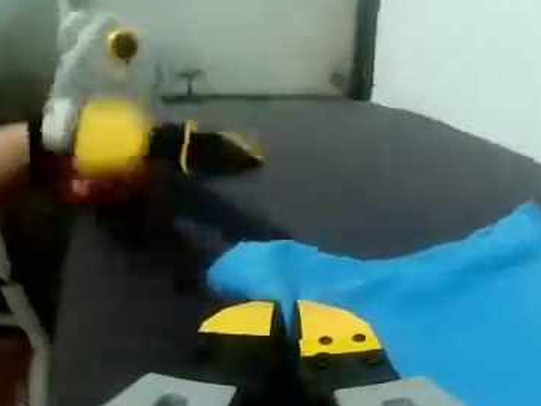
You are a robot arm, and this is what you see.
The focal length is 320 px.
**Question:** what depth is the bright blue cloth located at 519,321 at
Say it as you would aloud.
**Answer:** eleven centimetres

**Question:** Of the dark table located at 414,171 and the point at 354,71, which has the smaller depth?
**Answer:** the dark table located at 414,171

**Question:** Compute the depth of the point at 74,217 in camera coordinates. Say it as you would aloud.
**Answer:** twenty-one centimetres

